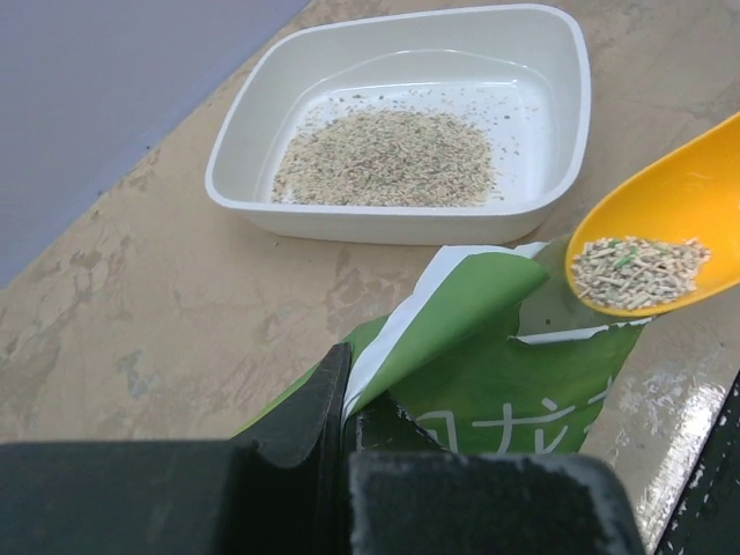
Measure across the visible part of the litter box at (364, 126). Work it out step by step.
Real span ≈ 35.9 cm
Edges: (221, 130), (587, 122)
Apparent span = √((587 - 221)² + (130 - 122)²) = 366 px
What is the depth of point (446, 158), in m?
0.476
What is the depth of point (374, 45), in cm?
53.3
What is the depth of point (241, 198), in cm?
48.3
